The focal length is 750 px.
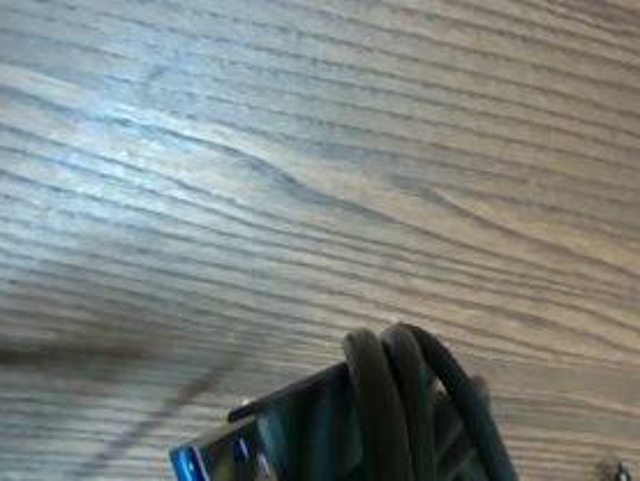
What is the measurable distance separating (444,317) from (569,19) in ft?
0.420

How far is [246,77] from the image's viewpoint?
0.243 m

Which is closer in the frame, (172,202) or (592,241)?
(172,202)

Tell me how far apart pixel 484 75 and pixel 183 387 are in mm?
155

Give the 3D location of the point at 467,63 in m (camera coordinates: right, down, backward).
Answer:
(0.055, -0.064, -0.277)

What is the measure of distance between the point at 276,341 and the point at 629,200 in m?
0.169

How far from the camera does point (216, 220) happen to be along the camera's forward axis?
0.791ft

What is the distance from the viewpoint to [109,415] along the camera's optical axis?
0.756ft

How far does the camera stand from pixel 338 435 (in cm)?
12.2

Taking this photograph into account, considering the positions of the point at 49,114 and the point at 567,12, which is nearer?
the point at 49,114

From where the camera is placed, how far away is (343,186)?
25.9cm

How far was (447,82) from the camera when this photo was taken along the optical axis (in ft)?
0.897

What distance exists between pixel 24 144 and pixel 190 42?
5.6cm

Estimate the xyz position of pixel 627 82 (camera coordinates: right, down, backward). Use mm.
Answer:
(130, -67, -311)

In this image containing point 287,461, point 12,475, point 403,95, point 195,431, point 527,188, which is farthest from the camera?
point 527,188

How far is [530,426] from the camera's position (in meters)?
0.300

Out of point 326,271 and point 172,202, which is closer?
point 172,202

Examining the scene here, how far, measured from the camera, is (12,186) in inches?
8.56

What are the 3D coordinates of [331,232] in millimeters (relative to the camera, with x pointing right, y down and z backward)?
(5, -2, -258)

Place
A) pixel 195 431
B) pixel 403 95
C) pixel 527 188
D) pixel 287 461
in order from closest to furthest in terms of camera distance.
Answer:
pixel 287 461 → pixel 195 431 → pixel 403 95 → pixel 527 188

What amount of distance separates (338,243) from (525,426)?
11.6cm

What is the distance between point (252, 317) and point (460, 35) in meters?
0.126

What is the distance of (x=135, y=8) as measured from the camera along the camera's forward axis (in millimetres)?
228
